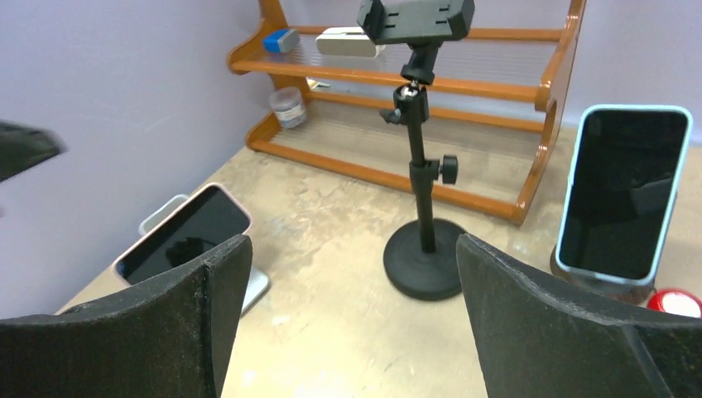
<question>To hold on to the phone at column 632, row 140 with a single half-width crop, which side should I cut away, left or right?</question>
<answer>left</answer>
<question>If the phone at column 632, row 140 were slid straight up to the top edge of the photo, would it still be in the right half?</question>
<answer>yes</answer>
